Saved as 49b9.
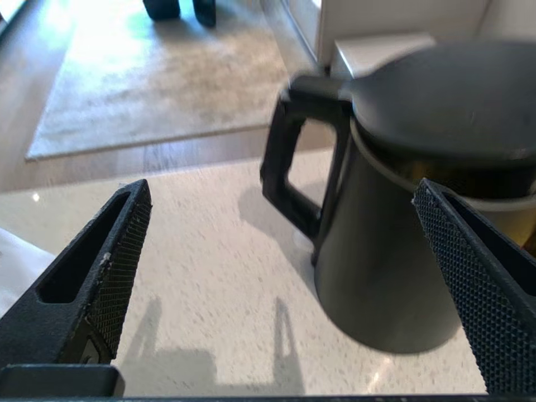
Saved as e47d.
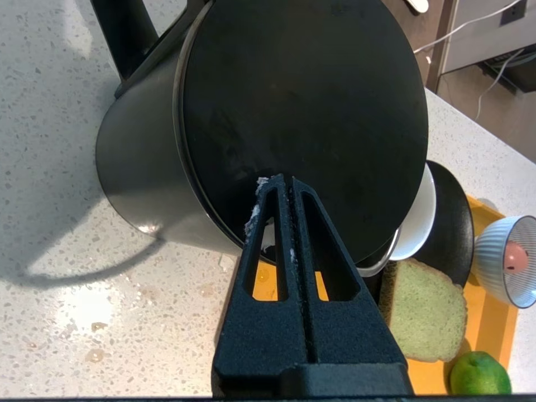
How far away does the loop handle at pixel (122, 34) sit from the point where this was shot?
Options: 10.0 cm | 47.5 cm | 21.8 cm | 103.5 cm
21.8 cm
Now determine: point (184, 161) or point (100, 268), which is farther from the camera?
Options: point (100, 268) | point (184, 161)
point (100, 268)
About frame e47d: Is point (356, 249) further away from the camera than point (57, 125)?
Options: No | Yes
No
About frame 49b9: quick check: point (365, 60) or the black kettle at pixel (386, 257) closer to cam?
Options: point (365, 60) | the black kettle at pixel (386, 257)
the black kettle at pixel (386, 257)
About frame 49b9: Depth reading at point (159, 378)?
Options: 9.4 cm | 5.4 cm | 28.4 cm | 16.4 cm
28.4 cm
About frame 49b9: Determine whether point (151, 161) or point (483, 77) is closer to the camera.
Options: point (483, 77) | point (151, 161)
point (483, 77)
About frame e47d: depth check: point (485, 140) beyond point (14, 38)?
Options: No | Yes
Yes
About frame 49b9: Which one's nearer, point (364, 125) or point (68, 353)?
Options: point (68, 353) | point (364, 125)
point (68, 353)
